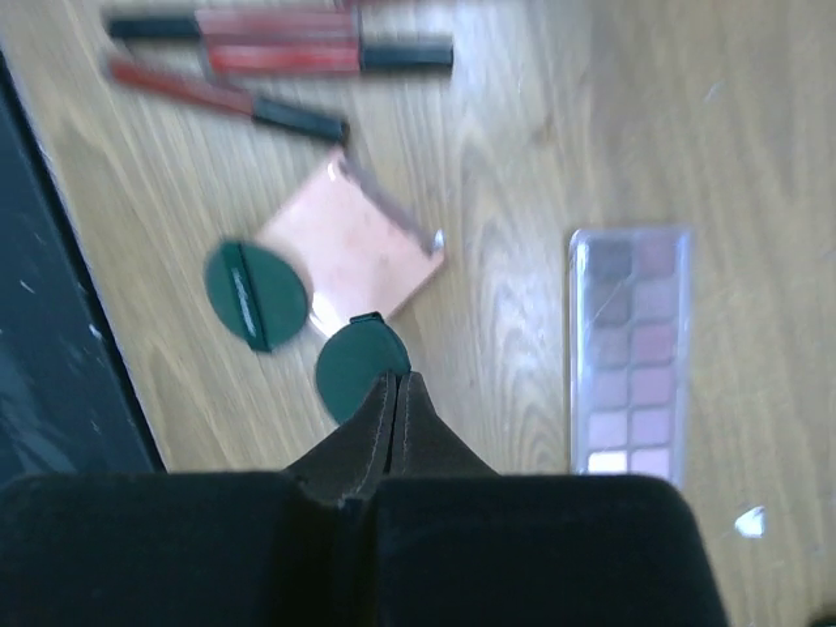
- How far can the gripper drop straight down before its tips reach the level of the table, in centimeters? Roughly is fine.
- Around 9 centimetres
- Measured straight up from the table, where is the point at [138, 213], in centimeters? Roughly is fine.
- Around 0 centimetres
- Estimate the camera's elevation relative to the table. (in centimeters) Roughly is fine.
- Around 24 centimetres
